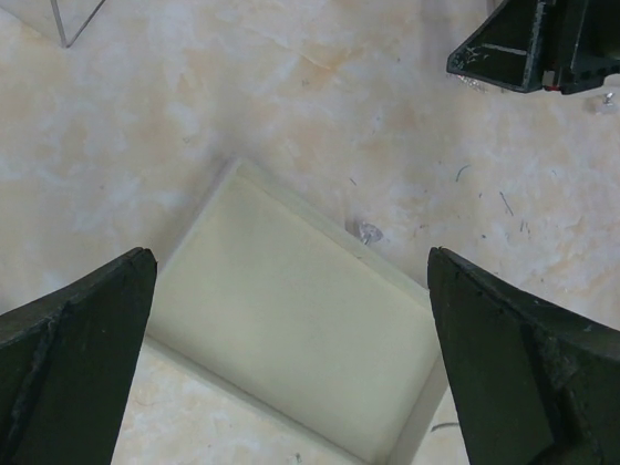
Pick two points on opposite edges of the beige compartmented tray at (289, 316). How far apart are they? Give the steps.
Actual size ~ 13.5 cm
Edges: (258, 408), (362, 246)
Size in pixels = sqrt((362 - 258)**2 + (408 - 246)**2) = 193 px
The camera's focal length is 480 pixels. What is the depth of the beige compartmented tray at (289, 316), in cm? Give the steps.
Distance = focal length * actual size / size in pixels = 480 * 13.5 / 193 = 33.6 cm
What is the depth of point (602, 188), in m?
0.463
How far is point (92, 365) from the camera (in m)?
0.103
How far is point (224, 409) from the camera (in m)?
0.324
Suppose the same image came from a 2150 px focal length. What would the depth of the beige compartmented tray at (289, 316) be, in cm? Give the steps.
Distance = focal length * actual size / size in pixels = 2150 * 13.5 / 193 = 150.4 cm
